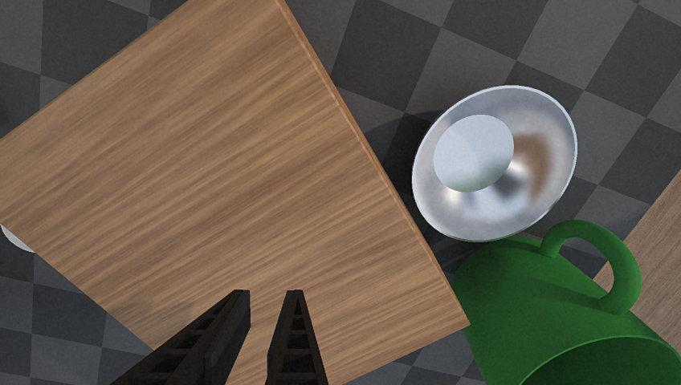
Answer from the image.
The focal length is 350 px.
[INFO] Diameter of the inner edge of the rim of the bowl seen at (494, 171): 3 in
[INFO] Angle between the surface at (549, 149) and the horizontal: 55°
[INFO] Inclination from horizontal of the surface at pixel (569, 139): 78°
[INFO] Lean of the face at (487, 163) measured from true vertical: 90°
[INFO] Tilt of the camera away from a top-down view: 25°
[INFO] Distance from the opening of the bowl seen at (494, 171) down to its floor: 1 in
